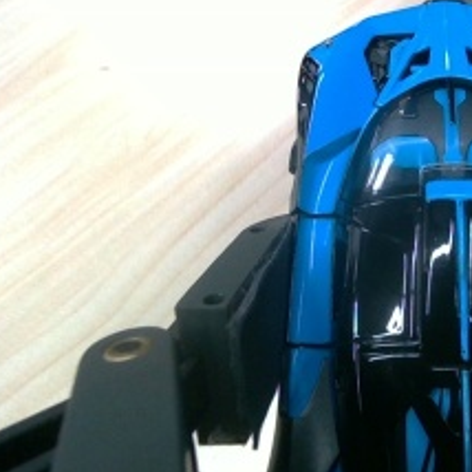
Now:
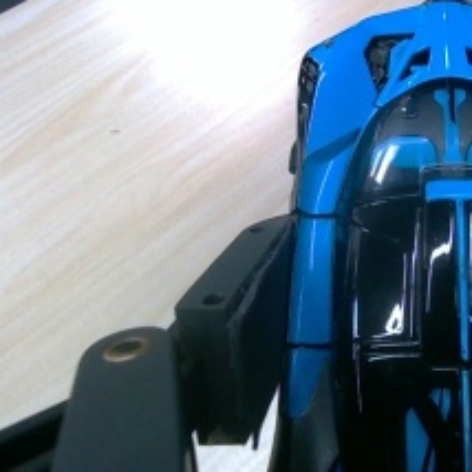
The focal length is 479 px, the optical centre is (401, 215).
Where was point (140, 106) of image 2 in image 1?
[130, 42]
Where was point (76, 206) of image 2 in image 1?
[64, 147]
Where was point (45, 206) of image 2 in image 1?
[31, 148]
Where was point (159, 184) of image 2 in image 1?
[155, 121]
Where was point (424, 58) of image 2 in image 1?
moved
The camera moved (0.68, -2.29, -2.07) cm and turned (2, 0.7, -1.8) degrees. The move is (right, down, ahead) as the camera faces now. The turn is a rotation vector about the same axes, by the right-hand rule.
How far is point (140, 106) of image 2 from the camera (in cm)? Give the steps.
In image 1: (130, 42)
Lens distortion: small
Corrected for the turn = (130, 42) rotated by (-2, -0.7, 1.8) degrees = (131, 51)
Disparity in y = 51 - 106 = -55 px
Pixels from centre = 51 - 215 = -164 px
Depth = (focal length * move down - pixels from centre * move ahead) / disparity = (479 * (-2.29) - (-164) * (-2.07)) / (-55) = (-1096.91 - 339.48) / (-55) = -1436.39 / (-55) = 26.1 cm
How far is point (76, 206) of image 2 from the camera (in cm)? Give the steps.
In image 1: (64, 147)
Lens distortion: small
Corrected for the turn = (64, 147) rotated by (-2, -0.7, 1.8) degrees = (59, 153)
Disparity in y = 153 - 206 = -53 px
Pixels from centre = 153 - 215 = -62 px
Depth = (focal length * move down - pixels from centre * move ahead) / disparity = (479 * (-2.29) - (-62) * (-2.07)) / (-53) = (-1096.91 - 128.34) / (-53) = -1225.25 / (-53) = 23.1 cm
